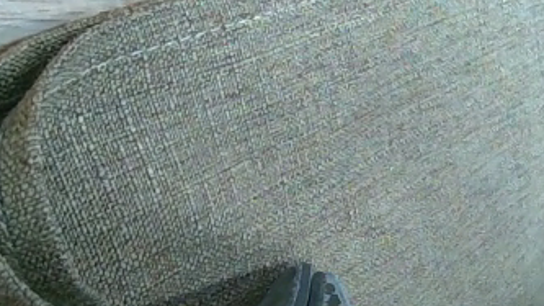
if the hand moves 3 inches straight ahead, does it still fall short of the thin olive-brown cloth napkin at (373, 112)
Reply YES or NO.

NO.

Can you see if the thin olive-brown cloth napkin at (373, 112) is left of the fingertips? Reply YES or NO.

NO.

